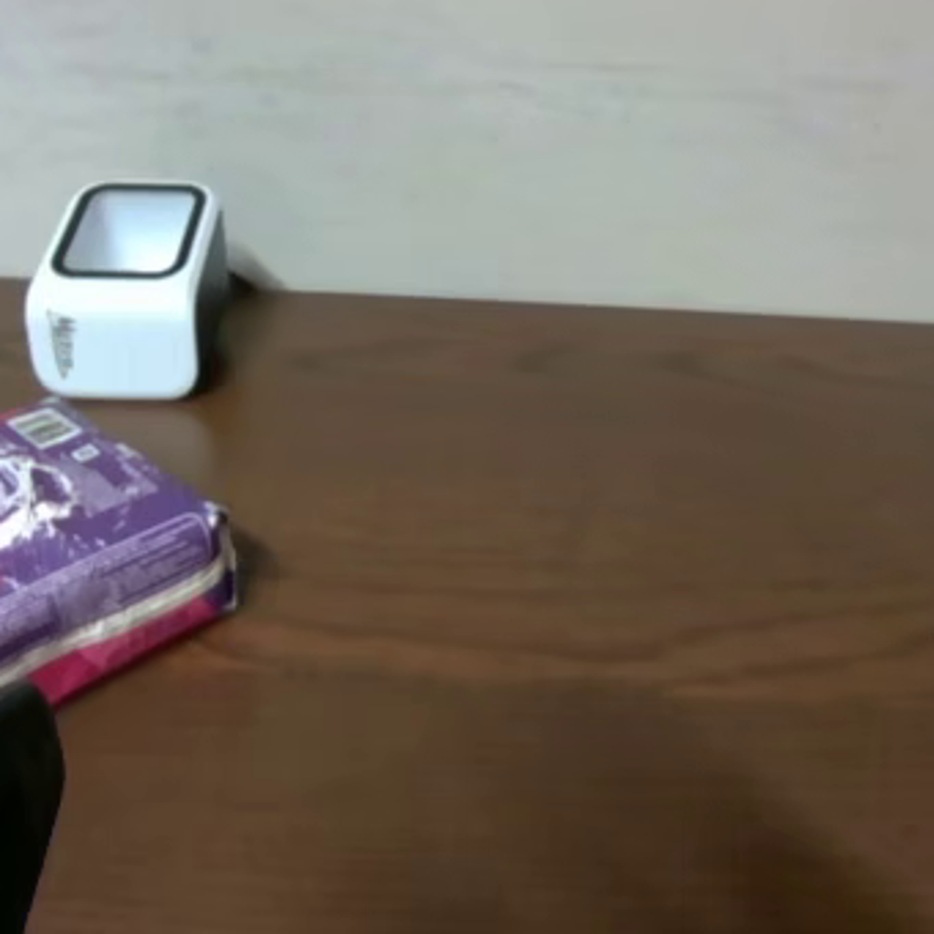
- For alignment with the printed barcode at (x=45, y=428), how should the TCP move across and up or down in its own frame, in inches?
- You'd move 7.0 inches left and 2.8 inches down.
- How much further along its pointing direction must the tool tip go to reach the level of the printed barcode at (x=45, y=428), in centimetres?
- 24.7 centimetres.
